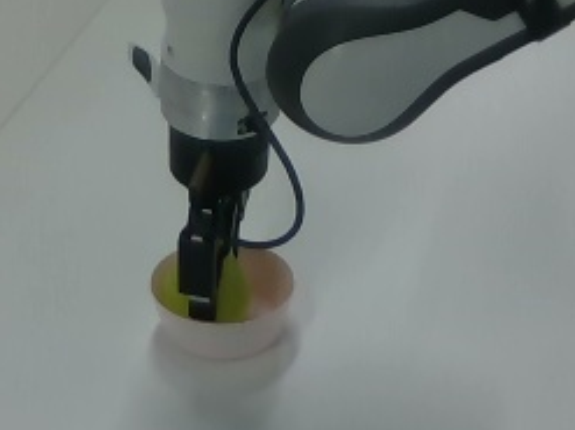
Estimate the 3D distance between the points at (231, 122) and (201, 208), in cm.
8.5
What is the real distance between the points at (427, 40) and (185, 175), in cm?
24.7
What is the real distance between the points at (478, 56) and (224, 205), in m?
0.262
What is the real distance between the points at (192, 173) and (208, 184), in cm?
1.4
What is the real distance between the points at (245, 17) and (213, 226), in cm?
17.7
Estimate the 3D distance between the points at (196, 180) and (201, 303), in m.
0.110
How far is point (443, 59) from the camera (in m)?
0.835
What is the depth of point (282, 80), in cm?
86.6
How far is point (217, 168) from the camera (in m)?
1.012
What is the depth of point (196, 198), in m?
1.035
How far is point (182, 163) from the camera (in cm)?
102.3
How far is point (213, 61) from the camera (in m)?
0.948
